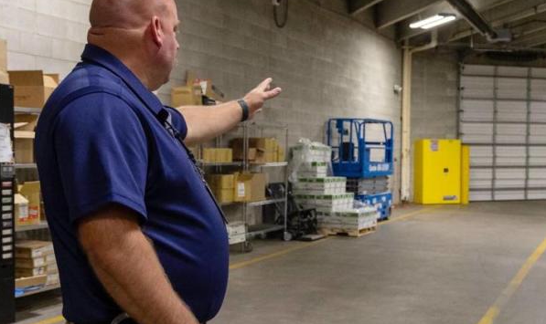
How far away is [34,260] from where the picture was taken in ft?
19.8

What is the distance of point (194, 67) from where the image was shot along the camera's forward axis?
9554 millimetres

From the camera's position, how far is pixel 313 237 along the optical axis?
10.6 metres

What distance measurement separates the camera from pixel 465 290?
6.62 metres

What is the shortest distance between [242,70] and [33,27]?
4352 mm

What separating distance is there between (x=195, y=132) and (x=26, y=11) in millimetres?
5432

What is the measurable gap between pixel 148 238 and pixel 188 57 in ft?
27.0

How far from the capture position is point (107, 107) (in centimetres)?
141

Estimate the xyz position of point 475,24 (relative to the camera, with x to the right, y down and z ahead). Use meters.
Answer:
(4.67, -3.20, 13.39)

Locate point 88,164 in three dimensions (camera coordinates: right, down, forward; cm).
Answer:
(-40, 1, 135)

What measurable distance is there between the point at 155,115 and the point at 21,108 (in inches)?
200

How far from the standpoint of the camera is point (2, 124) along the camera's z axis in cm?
531

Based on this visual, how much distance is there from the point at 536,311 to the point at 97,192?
18.1ft

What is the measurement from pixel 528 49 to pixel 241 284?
47.4ft

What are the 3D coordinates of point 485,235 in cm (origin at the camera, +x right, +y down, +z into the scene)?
(406, 142, 1088)

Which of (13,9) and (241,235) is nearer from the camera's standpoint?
(13,9)

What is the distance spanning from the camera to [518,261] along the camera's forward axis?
8.32m

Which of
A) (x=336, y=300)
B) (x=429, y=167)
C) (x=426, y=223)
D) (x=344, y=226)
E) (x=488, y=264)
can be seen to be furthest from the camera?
(x=429, y=167)

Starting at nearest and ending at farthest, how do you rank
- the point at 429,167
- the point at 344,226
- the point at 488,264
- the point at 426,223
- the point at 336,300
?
1. the point at 336,300
2. the point at 488,264
3. the point at 344,226
4. the point at 426,223
5. the point at 429,167

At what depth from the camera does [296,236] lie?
10.9 meters

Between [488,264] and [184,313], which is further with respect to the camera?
[488,264]

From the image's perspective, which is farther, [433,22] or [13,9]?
[433,22]

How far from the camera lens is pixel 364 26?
15.3 meters
